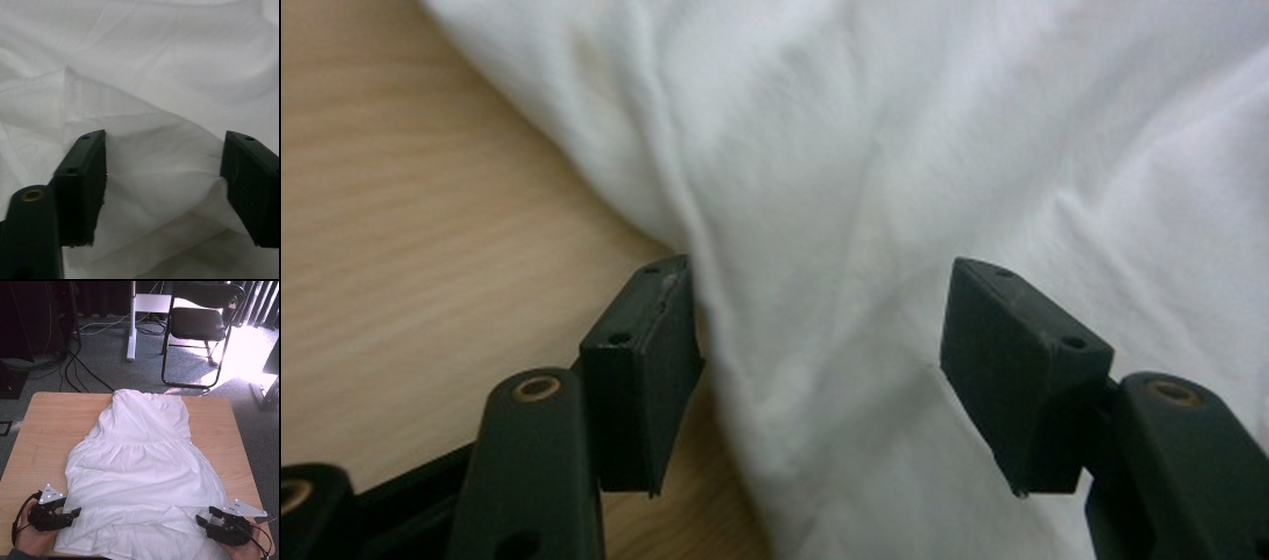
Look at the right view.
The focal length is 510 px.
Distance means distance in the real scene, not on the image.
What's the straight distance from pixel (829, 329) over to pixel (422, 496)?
approximately 4.2 in

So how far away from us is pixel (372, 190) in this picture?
approximately 5.0 in

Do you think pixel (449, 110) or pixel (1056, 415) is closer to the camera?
pixel (1056, 415)

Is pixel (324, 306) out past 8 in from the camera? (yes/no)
no

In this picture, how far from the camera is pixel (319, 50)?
approximately 5.4 in

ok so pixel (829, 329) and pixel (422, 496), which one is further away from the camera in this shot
pixel (829, 329)

